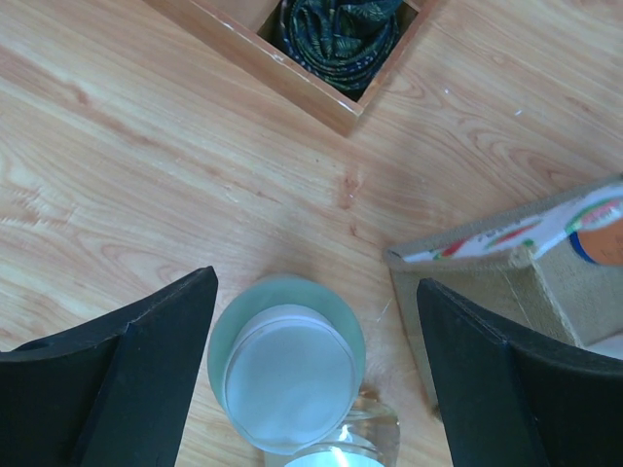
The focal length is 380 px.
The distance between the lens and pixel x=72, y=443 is 6.9 cm.
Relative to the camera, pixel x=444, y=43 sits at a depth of 31.3 cm.
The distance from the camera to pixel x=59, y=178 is 27.3 cm.
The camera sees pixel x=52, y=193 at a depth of 27.1 cm.
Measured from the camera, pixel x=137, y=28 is 28.6 cm away.
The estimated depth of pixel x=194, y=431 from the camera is 27.1 cm.
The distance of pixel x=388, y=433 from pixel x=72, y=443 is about 22.5 cm.
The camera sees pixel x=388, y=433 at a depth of 25.1 cm.
